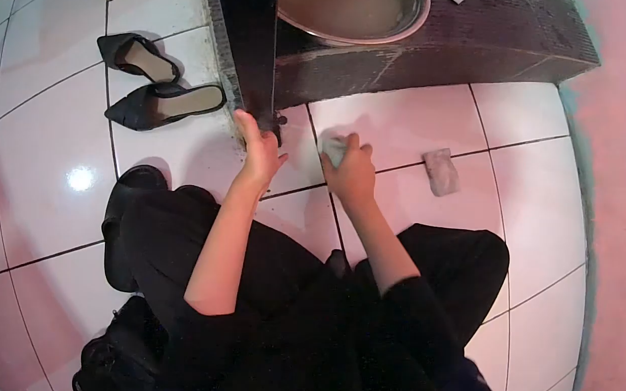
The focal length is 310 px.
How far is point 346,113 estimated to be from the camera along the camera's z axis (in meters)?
0.602

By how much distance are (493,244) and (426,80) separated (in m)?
0.359

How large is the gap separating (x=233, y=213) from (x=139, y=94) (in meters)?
0.350

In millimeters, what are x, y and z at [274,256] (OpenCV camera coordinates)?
(-61, 95, 481)

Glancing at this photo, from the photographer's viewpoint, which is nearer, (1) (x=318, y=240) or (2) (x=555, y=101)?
(1) (x=318, y=240)

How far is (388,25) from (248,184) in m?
0.288

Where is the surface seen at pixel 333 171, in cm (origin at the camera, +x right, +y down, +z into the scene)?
(3.3, -3.9, 50.0)

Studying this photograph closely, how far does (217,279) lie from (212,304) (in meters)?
0.031

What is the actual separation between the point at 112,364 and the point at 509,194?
93.3cm

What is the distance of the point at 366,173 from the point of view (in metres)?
0.484

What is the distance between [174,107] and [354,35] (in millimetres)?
365

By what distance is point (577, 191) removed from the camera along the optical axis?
696 mm

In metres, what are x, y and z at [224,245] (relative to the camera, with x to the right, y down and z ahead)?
(-0.106, 0.059, 0.359)

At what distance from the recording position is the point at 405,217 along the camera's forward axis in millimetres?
604

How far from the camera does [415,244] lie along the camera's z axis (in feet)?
1.813

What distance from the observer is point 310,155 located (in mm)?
581

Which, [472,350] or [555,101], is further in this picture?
[555,101]

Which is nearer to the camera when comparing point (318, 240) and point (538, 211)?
point (318, 240)

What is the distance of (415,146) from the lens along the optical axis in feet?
2.004

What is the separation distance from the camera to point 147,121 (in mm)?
521

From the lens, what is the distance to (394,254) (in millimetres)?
406
